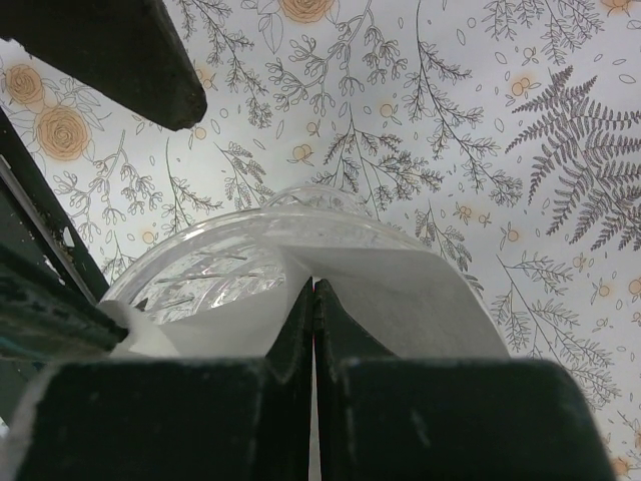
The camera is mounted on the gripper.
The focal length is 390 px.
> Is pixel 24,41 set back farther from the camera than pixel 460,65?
nope
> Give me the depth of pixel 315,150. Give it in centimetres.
28.6
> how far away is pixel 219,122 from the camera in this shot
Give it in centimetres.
28.3
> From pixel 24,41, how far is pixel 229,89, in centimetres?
20.5
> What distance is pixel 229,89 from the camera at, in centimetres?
27.8
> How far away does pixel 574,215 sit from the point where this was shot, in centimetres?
29.4
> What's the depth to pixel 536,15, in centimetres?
26.6
